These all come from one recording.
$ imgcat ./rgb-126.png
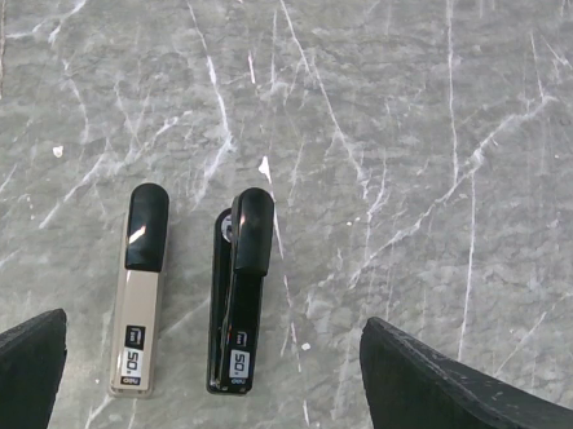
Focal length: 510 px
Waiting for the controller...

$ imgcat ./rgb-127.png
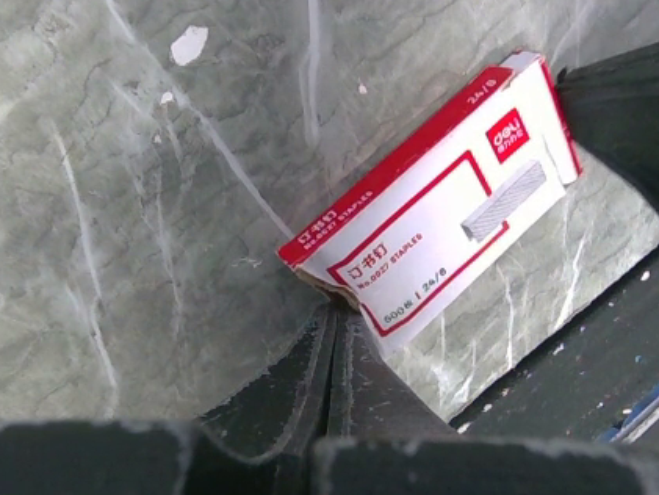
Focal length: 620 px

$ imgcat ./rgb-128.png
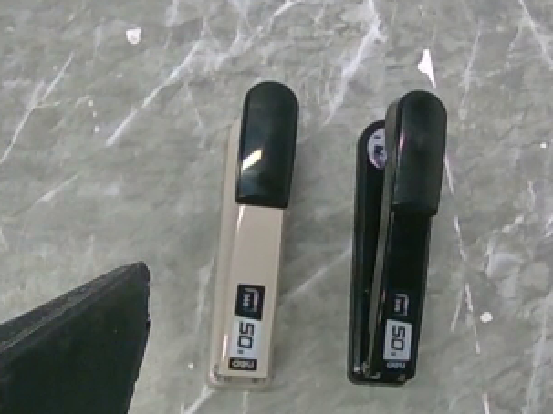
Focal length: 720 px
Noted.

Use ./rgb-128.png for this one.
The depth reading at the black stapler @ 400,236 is 36 cm.
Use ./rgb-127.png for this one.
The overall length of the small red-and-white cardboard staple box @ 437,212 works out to 7 cm.
